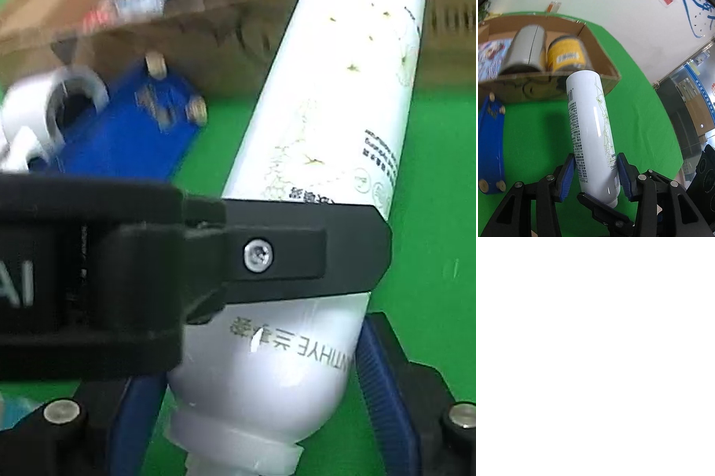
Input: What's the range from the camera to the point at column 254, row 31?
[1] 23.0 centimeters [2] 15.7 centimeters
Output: [1] 23.0 centimeters
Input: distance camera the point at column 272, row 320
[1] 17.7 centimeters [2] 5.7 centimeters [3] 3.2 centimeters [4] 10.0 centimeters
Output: [4] 10.0 centimeters
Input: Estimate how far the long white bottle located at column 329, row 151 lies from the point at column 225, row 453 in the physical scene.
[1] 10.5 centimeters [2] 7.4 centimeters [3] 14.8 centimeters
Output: [2] 7.4 centimeters
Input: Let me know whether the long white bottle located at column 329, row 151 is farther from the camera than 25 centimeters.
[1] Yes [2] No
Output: [2] No
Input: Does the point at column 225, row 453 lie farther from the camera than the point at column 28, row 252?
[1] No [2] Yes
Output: [2] Yes
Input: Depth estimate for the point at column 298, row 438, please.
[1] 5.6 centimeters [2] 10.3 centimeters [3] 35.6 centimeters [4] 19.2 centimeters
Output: [2] 10.3 centimeters
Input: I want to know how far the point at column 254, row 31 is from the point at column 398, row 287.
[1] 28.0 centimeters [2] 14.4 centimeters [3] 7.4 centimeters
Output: [2] 14.4 centimeters
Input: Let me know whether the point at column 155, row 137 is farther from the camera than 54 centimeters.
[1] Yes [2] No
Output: [2] No
